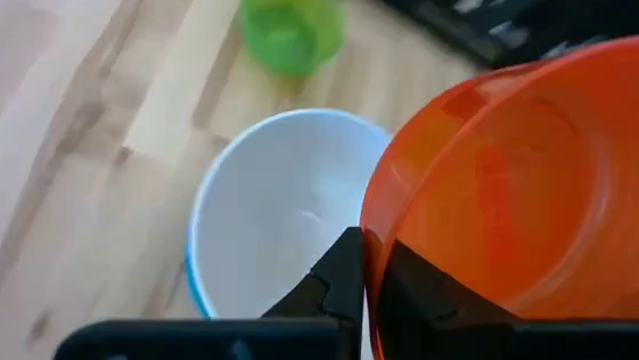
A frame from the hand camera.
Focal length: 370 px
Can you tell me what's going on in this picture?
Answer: A dark gripper is at the rim of a translucent container held over a wooden surface, with a round bowl-like container and a smaller cup-like item nearby.
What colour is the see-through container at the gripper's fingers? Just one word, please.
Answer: Orange
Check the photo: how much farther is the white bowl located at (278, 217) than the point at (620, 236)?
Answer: About 5.3 inches.
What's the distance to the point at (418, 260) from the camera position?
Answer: About 3.2 inches.
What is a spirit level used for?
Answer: Checking whether a surface is level
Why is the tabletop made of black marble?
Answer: The tabletop isn't black marble; it looks like light-coloured wood.
